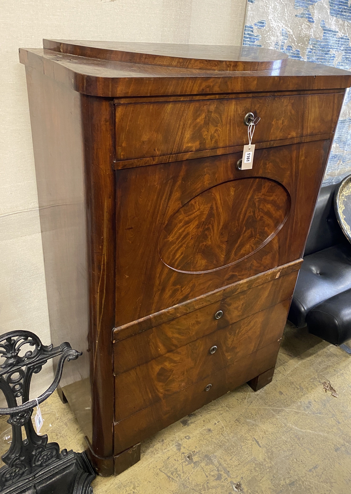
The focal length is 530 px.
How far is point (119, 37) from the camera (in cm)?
198.2
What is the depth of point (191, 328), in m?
1.98
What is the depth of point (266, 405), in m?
2.54
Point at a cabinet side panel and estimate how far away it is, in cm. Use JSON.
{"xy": [64, 226], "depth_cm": 177.7}
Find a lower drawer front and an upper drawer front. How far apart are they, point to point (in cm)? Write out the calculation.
Lower drawer front: pixel (199, 322), depth: about 199.2 cm
Upper drawer front: pixel (218, 122), depth: about 159.3 cm
Difference across the image: about 65.6 cm
Depth difference = 199.2 - 159.3 = 39.9 cm
Straight-line distance = sqrt(difference across the image^2 + depth difference^2) = sqrt(65.6^2 + 39.9^2) = 76.8 cm
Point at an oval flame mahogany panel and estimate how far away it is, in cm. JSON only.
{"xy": [224, 224], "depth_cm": 183.9}
